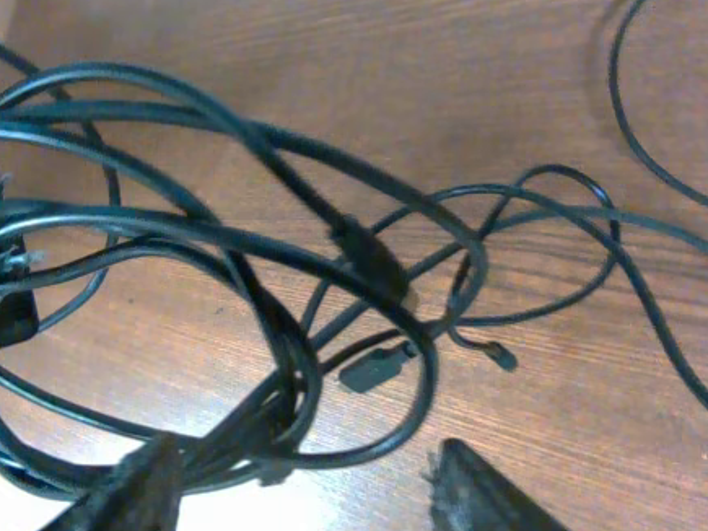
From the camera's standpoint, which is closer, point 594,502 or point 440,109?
point 594,502

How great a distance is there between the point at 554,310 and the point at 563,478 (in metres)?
0.078

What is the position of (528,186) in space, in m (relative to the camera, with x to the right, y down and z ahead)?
(0.092, -0.042, 0.289)

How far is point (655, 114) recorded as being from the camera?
0.265m

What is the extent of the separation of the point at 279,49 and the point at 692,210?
311 millimetres

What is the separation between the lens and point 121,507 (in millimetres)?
64

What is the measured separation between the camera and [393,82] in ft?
1.157

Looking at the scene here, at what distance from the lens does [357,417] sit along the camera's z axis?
314 millimetres

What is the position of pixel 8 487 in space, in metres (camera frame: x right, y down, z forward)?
(-0.349, 0.225, 0.504)

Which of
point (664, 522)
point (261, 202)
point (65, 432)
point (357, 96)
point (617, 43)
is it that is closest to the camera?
point (664, 522)

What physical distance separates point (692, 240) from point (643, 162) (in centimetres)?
4.4

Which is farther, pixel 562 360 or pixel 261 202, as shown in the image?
pixel 261 202

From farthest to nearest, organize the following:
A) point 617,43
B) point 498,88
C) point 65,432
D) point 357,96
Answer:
point 65,432 > point 357,96 > point 498,88 > point 617,43

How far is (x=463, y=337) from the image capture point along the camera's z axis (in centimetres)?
29.0

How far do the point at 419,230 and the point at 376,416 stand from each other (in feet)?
0.366

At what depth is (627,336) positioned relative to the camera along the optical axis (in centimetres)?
25.1

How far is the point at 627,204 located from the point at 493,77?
107 millimetres

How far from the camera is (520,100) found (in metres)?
0.302

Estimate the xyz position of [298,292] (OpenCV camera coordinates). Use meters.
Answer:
(-0.038, 0.018, 0.358)

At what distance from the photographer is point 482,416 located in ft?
0.907

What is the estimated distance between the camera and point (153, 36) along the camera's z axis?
1.744 ft

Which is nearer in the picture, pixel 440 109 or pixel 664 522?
pixel 664 522

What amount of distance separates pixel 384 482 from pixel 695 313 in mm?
175
